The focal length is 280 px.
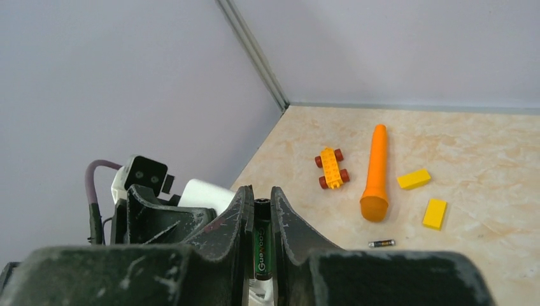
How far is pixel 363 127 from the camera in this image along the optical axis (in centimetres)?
67.2

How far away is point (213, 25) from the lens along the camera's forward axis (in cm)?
71.6

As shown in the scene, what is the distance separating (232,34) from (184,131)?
0.993ft

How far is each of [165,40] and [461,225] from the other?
27.29 inches

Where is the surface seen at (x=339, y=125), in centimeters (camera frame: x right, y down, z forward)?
(18.1, -7.5, 71.6)

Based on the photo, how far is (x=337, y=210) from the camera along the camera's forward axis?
555mm

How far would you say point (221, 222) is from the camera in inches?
3.75

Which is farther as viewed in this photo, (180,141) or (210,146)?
(210,146)

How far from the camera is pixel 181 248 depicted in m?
0.034

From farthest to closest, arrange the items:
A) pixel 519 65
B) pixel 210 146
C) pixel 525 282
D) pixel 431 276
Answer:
1. pixel 210 146
2. pixel 519 65
3. pixel 525 282
4. pixel 431 276

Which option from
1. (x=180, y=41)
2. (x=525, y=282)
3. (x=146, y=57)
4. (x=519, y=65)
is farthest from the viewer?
(x=180, y=41)

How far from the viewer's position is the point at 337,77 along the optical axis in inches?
28.48

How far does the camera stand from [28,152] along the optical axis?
0.488 metres

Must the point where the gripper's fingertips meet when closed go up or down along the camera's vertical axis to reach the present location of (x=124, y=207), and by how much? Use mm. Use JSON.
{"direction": "down", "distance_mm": 29}

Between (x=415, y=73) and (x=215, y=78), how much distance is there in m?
0.487

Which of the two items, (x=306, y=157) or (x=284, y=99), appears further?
(x=284, y=99)

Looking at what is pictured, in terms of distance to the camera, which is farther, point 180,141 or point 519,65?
point 180,141

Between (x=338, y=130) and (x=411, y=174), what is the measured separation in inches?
9.32

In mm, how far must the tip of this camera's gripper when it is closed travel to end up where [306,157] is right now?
554

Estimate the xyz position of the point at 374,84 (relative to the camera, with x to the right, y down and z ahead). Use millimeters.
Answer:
(256, -173, 675)

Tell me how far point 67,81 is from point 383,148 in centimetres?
63.1

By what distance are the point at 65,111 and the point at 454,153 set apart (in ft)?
2.436

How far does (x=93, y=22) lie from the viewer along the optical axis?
0.528 meters

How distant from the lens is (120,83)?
1.898 feet

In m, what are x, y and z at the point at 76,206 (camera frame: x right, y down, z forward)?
(-0.393, 0.105, 0.552)

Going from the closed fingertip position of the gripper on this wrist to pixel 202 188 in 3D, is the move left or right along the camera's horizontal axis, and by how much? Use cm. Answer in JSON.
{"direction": "left", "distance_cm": 5.1}

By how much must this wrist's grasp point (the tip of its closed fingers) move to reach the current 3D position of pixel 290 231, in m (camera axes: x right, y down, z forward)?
(0.010, 0.003, -0.063)
